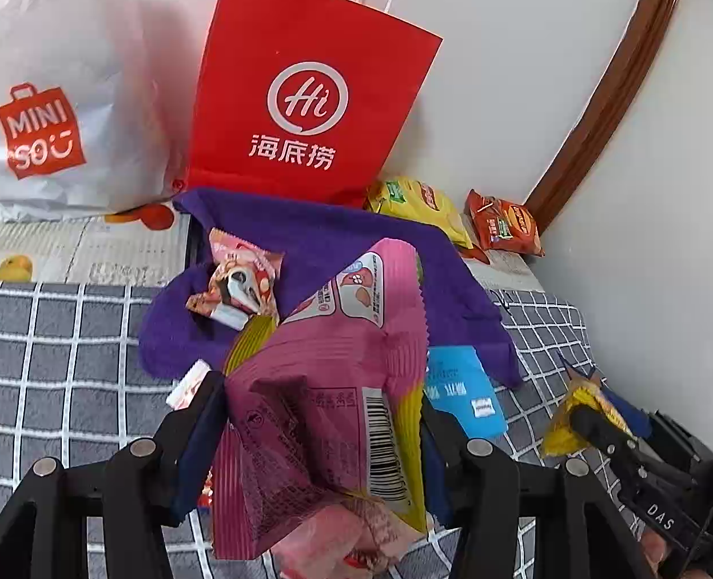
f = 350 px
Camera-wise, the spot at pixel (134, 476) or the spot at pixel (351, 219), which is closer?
The spot at pixel (134, 476) sits closer.
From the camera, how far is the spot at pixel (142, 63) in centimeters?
Looks like 24.2 cm.
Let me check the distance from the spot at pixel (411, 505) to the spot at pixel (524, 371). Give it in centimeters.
Close to 35.6 cm.
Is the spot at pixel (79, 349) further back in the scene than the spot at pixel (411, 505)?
Yes.
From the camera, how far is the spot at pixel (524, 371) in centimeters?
Around 39.0 cm.
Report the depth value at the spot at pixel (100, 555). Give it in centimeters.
I'd estimate 12.1 cm.
